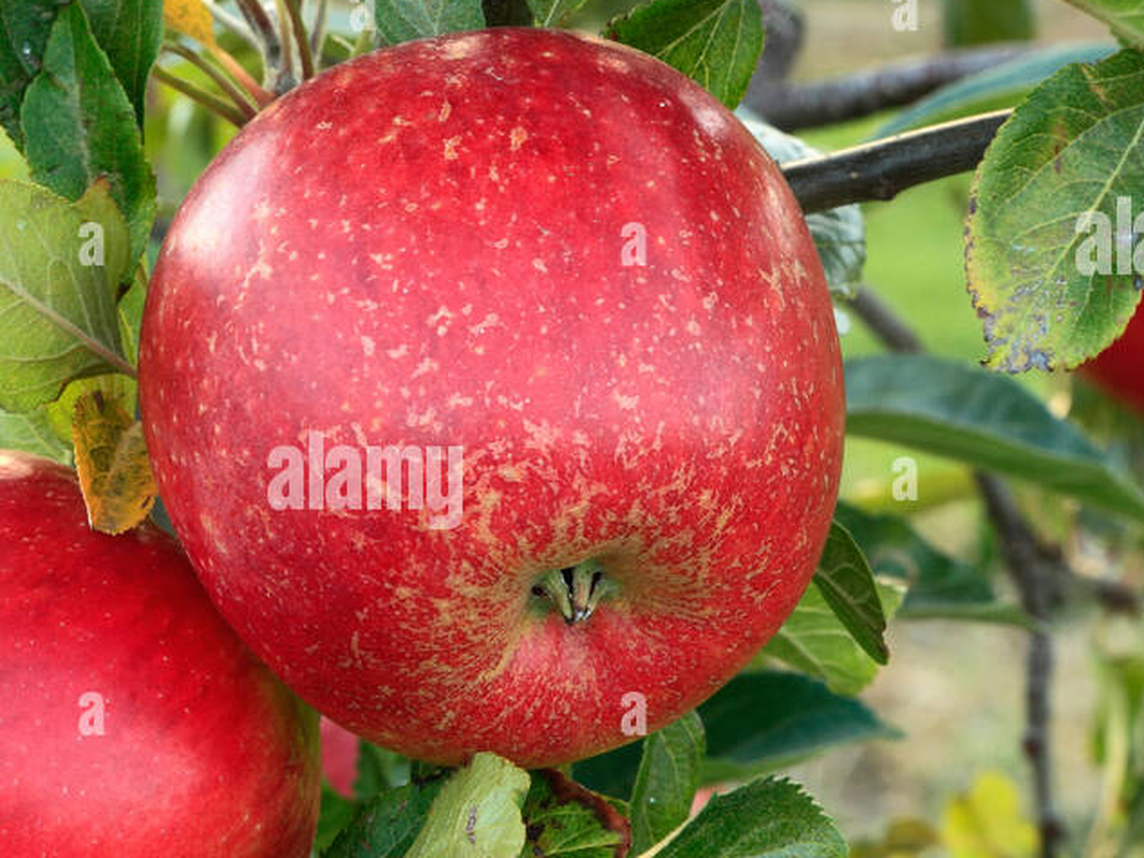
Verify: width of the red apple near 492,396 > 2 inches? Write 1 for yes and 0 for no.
1

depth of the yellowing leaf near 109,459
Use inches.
about 14.7 inches

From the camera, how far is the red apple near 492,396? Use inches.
about 13.1 inches

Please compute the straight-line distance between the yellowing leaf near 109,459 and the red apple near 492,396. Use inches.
about 2.4 inches

